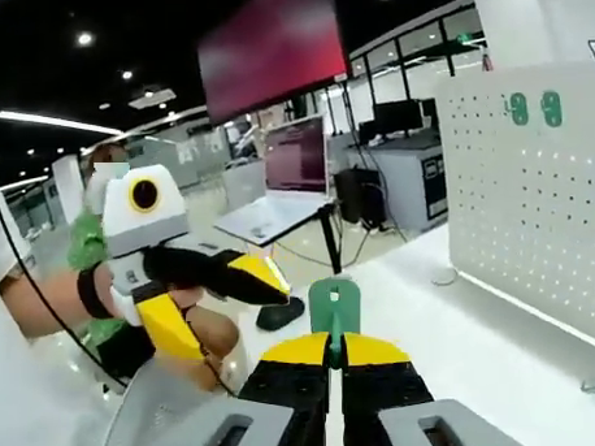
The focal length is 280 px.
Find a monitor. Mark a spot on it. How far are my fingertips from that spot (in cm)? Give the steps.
Where the fingertips would meet: pixel (358, 318), depth ≈ 12.8 cm
Monitor: pixel (292, 155), depth ≈ 85.0 cm
Forward = object depth - fingertip depth = 85.0 - 12.8 = 72.2 cm
Right of the fingertips ≈ -14.7 cm
Down from the fingertips ≈ -21.6 cm
Total distance = √(forward² + right² + down²) = √(72.2² + (-14.7)² + (-21.6)²) = 76.8 cm
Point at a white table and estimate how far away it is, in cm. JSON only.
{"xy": [500, 405], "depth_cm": 22.2}
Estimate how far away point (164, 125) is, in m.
4.59
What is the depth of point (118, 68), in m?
2.55
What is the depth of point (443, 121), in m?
0.43
